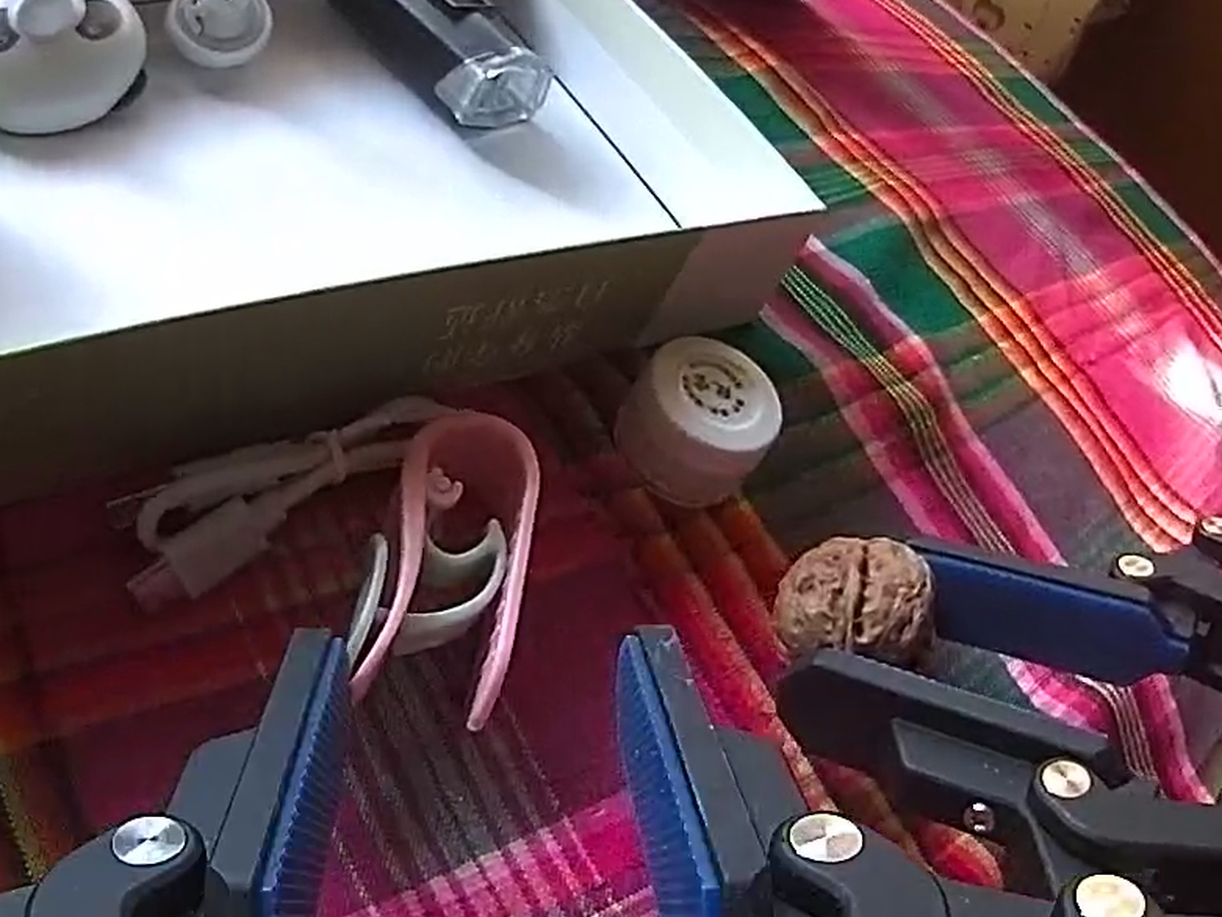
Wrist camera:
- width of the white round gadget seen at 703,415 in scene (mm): 26
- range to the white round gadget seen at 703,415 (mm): 164
